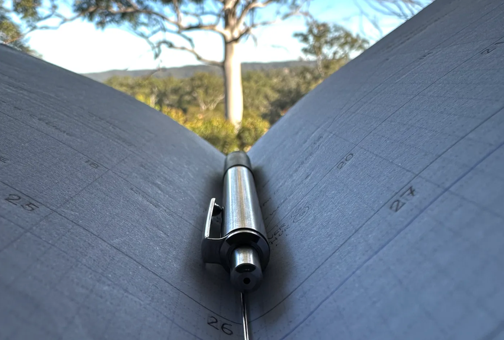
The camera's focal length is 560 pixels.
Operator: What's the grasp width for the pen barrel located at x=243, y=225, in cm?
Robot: 1.0 centimeters
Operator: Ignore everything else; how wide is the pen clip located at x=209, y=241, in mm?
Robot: 6 millimeters
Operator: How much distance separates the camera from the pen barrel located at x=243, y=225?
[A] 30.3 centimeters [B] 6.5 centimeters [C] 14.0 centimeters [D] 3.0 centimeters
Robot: C
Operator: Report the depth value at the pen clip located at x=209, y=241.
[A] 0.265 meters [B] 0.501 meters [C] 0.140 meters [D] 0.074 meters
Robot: C
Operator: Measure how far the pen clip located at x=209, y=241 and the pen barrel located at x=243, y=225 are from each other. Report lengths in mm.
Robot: 9 millimeters
